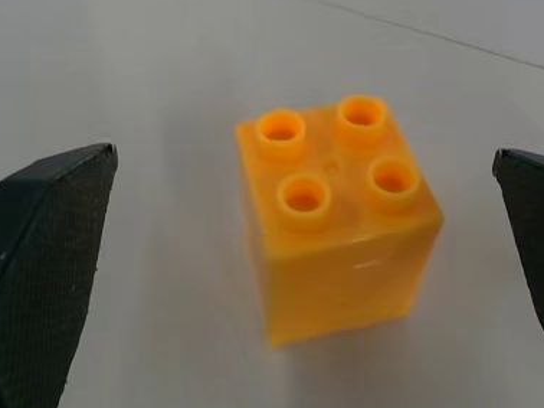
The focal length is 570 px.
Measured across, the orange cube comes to 3.3 cm.
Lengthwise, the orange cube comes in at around 4.8 cm.
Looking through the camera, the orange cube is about 10.6 cm away.
